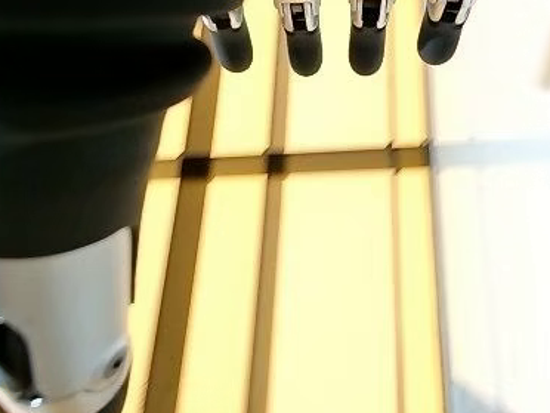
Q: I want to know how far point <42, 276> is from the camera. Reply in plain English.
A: Around 7.7 cm.
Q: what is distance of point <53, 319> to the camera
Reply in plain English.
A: I'd estimate 8.3 cm.
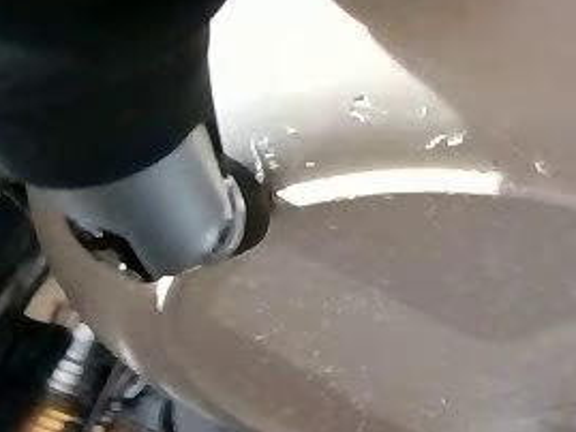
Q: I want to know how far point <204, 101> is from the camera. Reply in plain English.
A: Around 8.2 cm.
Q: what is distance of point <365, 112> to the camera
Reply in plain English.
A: I'd estimate 10.3 cm.
